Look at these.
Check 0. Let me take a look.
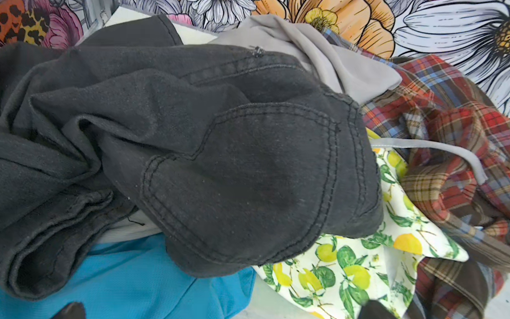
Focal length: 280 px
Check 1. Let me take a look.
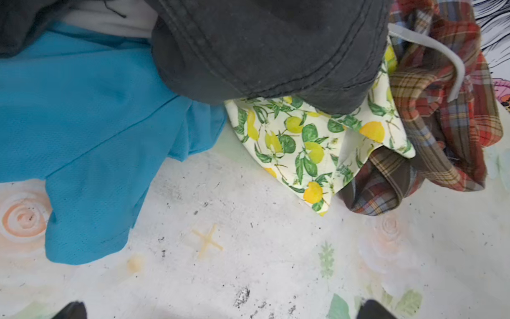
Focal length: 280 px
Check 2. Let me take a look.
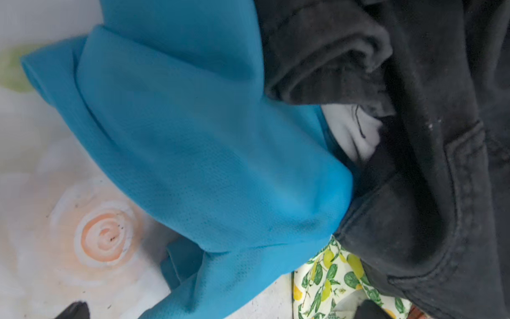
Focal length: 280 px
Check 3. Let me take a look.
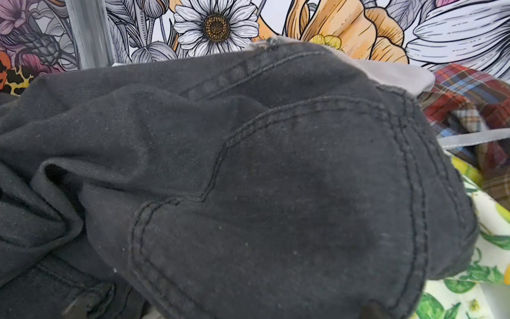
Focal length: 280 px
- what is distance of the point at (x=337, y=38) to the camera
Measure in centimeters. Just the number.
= 42.3
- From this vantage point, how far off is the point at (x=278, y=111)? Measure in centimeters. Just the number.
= 13.4
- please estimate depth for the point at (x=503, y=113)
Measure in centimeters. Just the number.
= 25.7
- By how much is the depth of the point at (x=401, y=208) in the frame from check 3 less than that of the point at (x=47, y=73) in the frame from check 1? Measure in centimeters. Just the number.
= 4.2
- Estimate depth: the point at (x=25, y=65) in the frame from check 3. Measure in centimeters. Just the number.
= 31.5
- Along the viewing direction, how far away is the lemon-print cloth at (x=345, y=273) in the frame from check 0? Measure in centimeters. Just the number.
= 29.0
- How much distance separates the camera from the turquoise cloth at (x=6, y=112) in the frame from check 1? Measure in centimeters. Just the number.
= 14.2
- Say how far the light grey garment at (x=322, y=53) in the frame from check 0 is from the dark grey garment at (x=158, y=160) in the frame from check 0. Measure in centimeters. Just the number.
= 23.7
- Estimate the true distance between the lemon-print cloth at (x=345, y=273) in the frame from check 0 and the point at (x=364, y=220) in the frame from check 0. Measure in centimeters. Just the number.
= 8.4
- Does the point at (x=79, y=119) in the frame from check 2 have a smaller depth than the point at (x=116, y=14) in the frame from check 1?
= Yes.
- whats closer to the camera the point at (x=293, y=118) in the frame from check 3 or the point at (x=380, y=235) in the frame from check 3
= point at (x=380, y=235) in the frame from check 3
